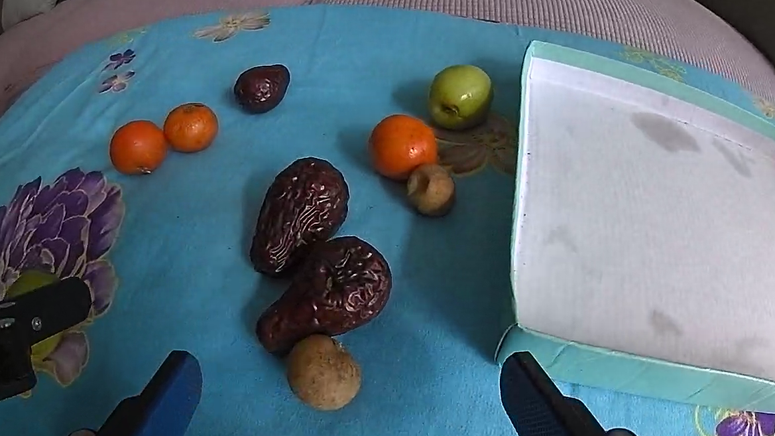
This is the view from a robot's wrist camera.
the small round brown fruit at (321, 370) width across: 3 centimeters
sensor-to-small round brown fruit at (321, 370) distance: 13 centimeters
